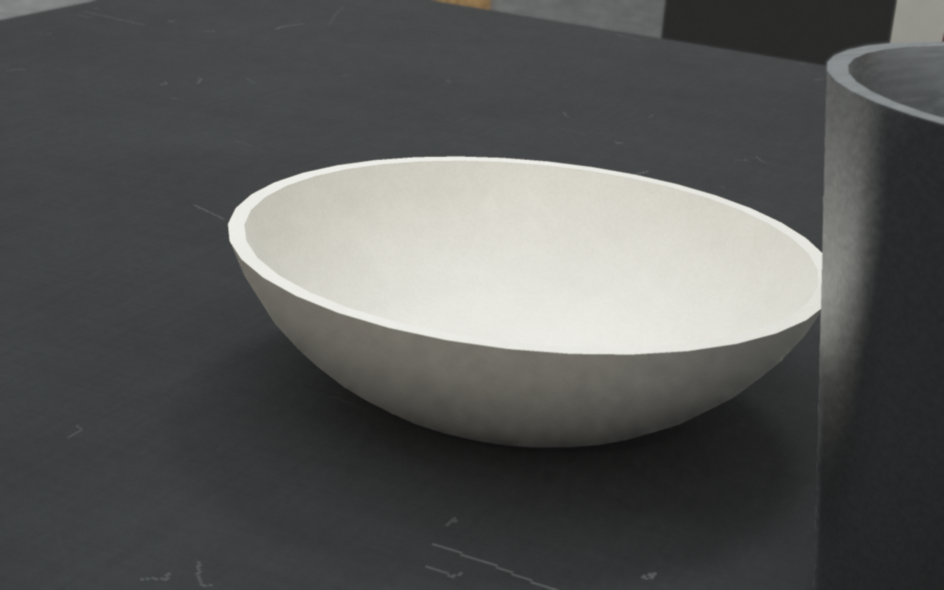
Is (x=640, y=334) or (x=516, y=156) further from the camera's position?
(x=516, y=156)

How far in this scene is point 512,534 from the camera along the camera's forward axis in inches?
10.94

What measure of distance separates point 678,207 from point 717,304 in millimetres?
28

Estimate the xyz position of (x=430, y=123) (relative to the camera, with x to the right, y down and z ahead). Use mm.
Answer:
(-13, -54, 530)

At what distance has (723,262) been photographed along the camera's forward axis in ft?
1.157

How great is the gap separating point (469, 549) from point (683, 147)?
279mm

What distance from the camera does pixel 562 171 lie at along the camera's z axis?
375 millimetres

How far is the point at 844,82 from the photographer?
22.9 centimetres

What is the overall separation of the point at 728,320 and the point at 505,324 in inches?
1.88

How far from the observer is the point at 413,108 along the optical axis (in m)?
0.547

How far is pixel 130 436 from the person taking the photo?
30.1 cm

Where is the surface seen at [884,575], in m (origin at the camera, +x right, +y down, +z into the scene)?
(0.059, 0.040, 0.239)

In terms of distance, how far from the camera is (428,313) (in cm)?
35.7

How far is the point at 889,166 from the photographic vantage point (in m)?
0.219

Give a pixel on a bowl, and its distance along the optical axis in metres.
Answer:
(526, 287), 0.367 metres

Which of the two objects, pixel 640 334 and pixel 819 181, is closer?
pixel 640 334

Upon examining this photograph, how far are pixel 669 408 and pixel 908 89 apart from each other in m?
0.068

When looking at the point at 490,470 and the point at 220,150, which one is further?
the point at 220,150
